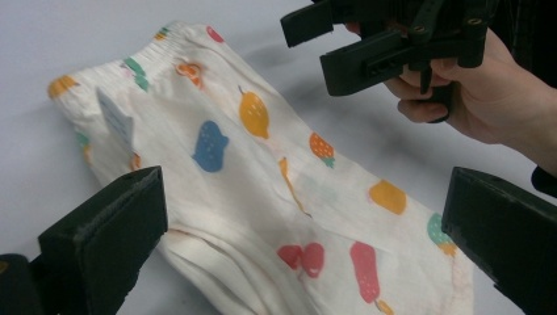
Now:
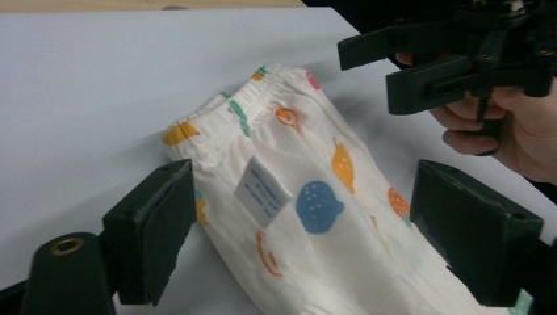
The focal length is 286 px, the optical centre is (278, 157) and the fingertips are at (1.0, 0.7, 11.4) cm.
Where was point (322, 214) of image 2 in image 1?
[216, 152]
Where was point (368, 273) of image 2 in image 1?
[253, 198]
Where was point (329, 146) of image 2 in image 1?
[234, 94]
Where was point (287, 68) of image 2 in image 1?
[187, 25]
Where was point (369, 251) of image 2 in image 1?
[251, 177]
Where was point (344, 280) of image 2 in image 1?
[239, 209]
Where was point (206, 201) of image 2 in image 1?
[91, 145]
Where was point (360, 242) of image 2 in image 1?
[243, 170]
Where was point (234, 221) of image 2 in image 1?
[109, 156]
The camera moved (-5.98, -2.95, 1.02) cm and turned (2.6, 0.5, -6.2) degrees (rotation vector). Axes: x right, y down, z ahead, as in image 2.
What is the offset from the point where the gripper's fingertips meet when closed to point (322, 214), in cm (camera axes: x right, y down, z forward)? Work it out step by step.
Same point in image 1: (216, 152)
Lens distortion: small
Corrected for the turn = (216, 152) rotated by (-2.6, -0.5, 6.2) degrees = (214, 158)
Shift in x = 214 - 322 = -108 px
Pixels from centre = 214 - 278 = -64 px
Depth = (focal length · move right - pixels from centre · move ahead) / shift = (286 · (-5.98) - (-64) · 1.02) / (-108) = (-1710.28 - (-65.28)) / (-108) = -1645 / (-108) = 15.2 cm
Right of the camera = (x - centre x) · depth / focal length = (322 - 278) · 15.2 / 286 = 2.3 cm
Down from the camera = (y - centre y) · depth / focal length = (214 - 157) · 15.2 / 286 = 3.0 cm
Offset = (right, down, depth) - fingertips = (2.3, 3.0, 15.2) - (1.0, 0.7, 11.4) = (1.3, 2.3, 3.8) cm
Between the fingers? no
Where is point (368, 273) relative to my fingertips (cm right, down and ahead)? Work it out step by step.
Same point in image 1: (253, 198)
Lens distortion: small
Corrected for the turn = (253, 198) rotated by (-2.6, -0.5, 6.2) degrees = (245, 208)
Shift in x = 245 - 368 = -123 px
Pixels from centre = 245 - 278 = -33 px
Depth = (focal length · move right - pixels from centre · move ahead) / shift = (286 · (-5.98) - (-33) · 1.02) / (-123) = (-1710.28 - (-33.66)) / (-123) = -1676.62 / (-123) = 13.6 cm
Right of the camera = (x - centre x) · depth / focal length = (368 - 278) · 13.6 / 286 = 4.3 cm
Down from the camera = (y - centre y) · depth / focal length = (273 - 157) · 13.6 / 286 = 5.5 cm
Offset = (right, down, depth) - fingertips = (4.3, 5.5, 13.6) - (1.0, 0.7, 11.4) = (3.3, 4.8, 2.2) cm
Between the fingers? no
